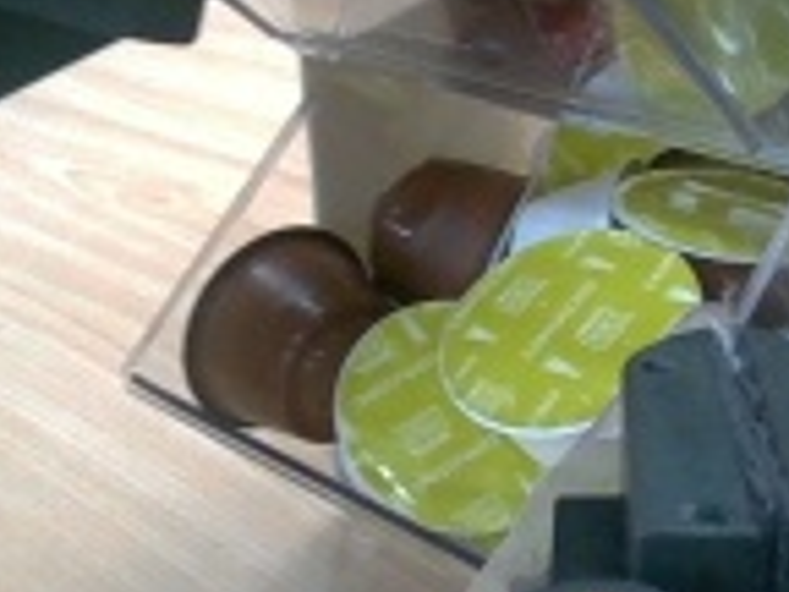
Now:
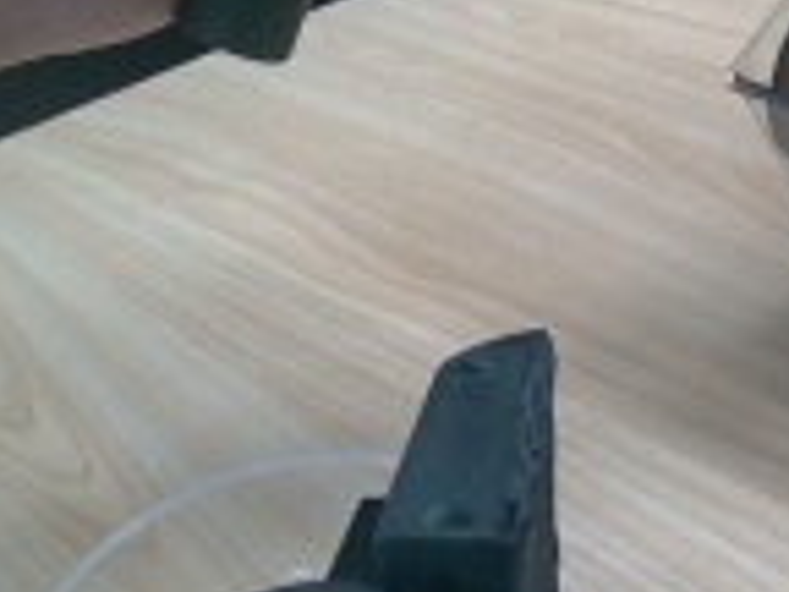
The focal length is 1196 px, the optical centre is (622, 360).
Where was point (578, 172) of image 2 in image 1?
[94, 393]
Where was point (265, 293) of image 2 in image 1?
out of view
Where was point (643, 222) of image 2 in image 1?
[152, 459]
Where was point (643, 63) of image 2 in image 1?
[199, 229]
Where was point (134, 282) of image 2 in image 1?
out of view
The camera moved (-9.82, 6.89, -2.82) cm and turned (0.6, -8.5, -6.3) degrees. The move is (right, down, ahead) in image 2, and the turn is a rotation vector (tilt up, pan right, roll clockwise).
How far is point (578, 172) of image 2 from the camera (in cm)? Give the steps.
Match in image 1: (94, 393)
Lens distortion: small
With the camera's turn undone = (94, 393) rotated by (-0.6, 8.5, 6.3) degrees = (293, 358)
Disparity in x = 293 - 578 = -285 px
Pixels from centre = 293 - 622 = -329 px
Depth = (focal length * move right - pixels from centre * move ahead) / disparity = (1196 * (-9.82) - (-329) * (-2.82)) / (-285) = (-11744.72 - 927.78) / (-285) = -12672.5 / (-285) = 44.5 cm
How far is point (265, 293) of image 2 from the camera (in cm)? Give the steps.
Match in image 1: out of view, so can't triangulate
Estimated depth ~ 40.2 cm
